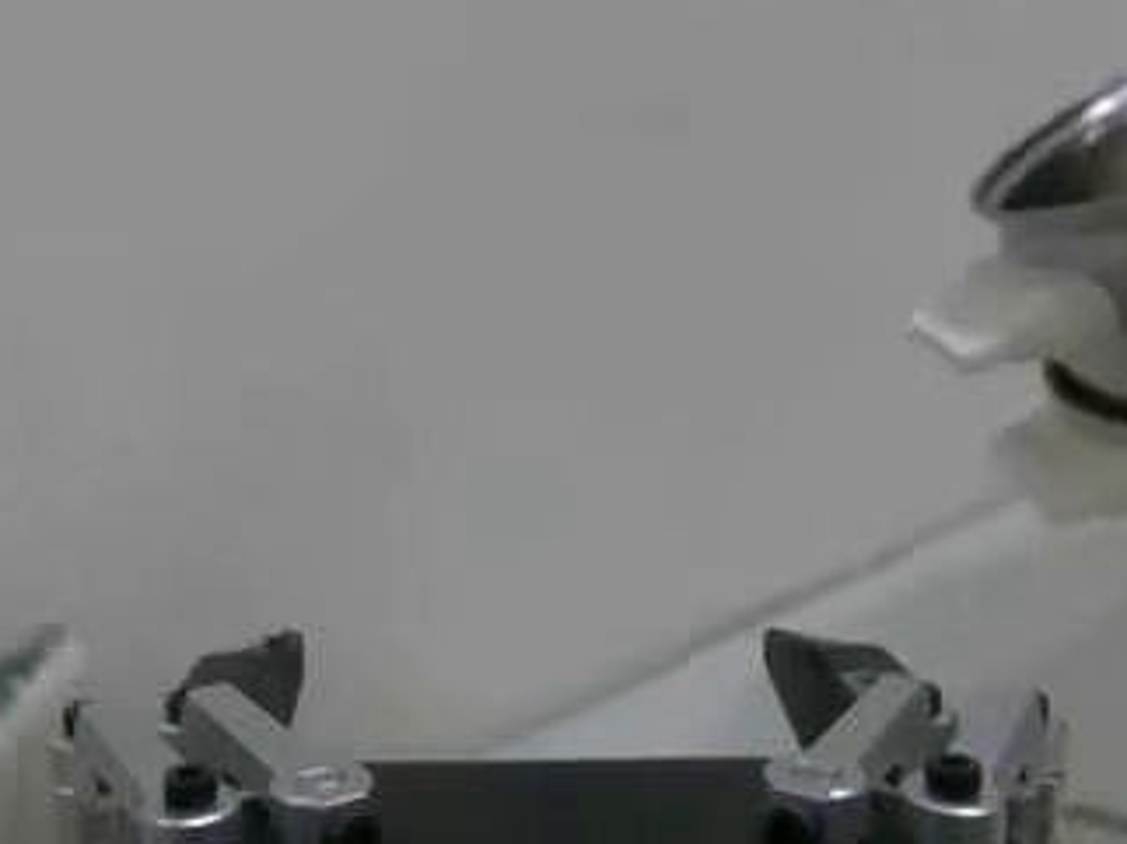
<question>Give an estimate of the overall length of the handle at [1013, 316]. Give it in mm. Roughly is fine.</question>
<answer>roughly 66 mm</answer>
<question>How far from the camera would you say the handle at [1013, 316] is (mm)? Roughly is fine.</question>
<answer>roughly 357 mm</answer>
